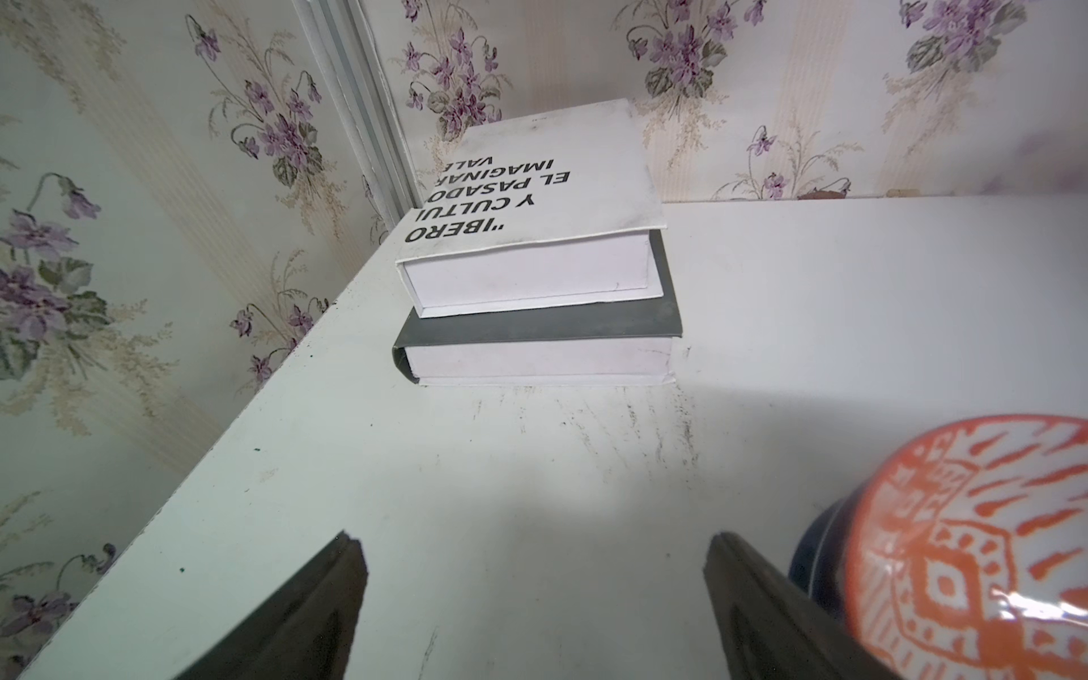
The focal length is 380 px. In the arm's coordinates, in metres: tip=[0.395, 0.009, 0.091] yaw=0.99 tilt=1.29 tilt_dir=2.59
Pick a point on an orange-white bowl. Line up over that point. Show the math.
Orange-white bowl: pixel (970, 547)
Spot straight below the gripper: (563, 636)
Gap right in the image ≈ 0.125 m
Gap up in the image ≈ 0.007 m
Image right, in the arm's axes = (cos(yaw), sin(yaw)) = (cos(0.99), sin(0.99)) = (0.549, 0.836)
Image up, in the arm's axes = (-sin(yaw), cos(yaw)) = (-0.836, 0.549)
Move = gap right × image right + gap up × image up = 0.125 × (0.549, 0.836) + 0.007 × (-0.836, 0.549) = (0.063, 0.108) m
Target = tip + move = (0.395, 0.009) + (0.063, 0.108) = (0.458, 0.117) m
Length of the move = √(0.063² + 0.108²) = 0.125 m
Lined up to begin with (within 0.02 m)? 0.125 ≥ 0.02, so no
